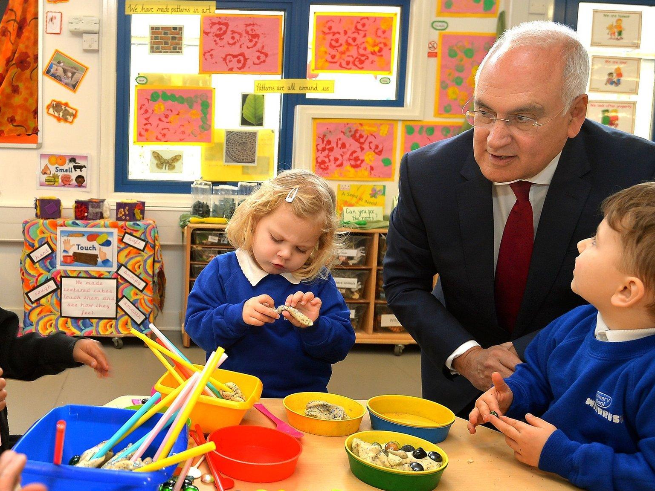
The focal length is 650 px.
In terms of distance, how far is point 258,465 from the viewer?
972mm

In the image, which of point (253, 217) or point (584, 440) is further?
point (253, 217)

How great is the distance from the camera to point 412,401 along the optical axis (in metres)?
1.31

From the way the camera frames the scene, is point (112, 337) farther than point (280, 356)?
Yes

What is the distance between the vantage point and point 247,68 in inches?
165

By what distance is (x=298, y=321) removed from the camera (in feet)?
4.80

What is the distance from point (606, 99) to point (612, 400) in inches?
146

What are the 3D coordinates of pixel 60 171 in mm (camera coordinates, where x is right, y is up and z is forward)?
(-1717, 473, 4082)

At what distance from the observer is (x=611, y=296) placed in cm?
114

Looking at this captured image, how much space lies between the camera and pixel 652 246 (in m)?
1.09

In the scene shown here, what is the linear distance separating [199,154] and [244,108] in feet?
1.42

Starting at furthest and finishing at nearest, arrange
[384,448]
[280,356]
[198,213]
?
1. [198,213]
2. [280,356]
3. [384,448]

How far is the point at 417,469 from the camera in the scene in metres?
1.00

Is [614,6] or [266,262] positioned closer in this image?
[266,262]

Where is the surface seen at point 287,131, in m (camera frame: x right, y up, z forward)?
(-0.27, 0.76, 4.31)

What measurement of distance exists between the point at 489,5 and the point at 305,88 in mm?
1320

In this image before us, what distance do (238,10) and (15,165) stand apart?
1741 millimetres

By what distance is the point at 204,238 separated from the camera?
3.95m

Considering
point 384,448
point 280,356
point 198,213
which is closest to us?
point 384,448

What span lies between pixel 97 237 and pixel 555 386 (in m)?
3.09

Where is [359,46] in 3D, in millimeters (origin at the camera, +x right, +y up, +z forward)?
(209, 1302, 4259)

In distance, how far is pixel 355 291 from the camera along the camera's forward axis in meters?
4.11

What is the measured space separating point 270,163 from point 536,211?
113 inches
